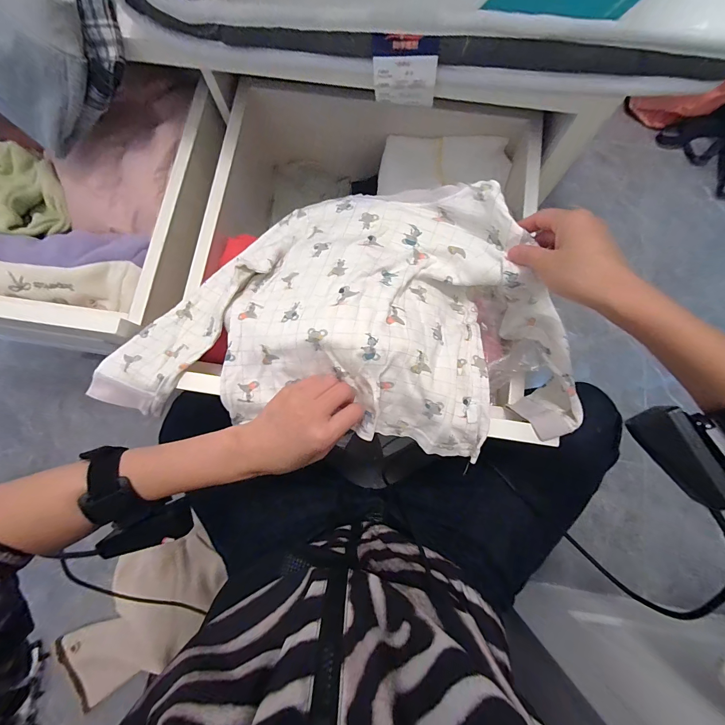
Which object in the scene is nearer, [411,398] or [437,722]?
[437,722]

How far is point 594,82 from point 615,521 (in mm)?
771

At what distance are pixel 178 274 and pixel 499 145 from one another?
52.2 centimetres

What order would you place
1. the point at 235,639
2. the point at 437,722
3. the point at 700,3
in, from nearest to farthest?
the point at 437,722
the point at 235,639
the point at 700,3

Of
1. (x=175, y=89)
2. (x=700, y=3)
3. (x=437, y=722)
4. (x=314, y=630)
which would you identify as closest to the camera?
(x=437, y=722)

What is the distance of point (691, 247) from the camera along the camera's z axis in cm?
80.4

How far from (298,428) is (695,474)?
293 mm

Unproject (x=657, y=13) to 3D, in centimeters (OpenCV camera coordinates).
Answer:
(29.1, -34.4, 32.5)

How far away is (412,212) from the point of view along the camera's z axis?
15.14 inches

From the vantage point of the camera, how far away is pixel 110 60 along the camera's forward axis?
403mm

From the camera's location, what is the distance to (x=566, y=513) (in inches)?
18.54

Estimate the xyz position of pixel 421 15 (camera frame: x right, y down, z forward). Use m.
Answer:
(0.067, -0.396, 0.376)

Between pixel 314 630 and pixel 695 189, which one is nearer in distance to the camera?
pixel 314 630

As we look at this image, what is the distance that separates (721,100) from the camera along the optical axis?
75.1 centimetres

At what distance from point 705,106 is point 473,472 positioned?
103.4 cm

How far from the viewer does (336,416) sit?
294mm

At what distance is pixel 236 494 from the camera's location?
50.5 cm

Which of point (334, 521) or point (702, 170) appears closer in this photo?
point (334, 521)

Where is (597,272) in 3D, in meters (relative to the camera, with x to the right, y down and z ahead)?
(0.184, -0.071, 0.258)

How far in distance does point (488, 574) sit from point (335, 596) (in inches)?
11.20

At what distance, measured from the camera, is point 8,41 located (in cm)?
37.3

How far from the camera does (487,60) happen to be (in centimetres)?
37.0

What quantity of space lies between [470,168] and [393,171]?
125mm
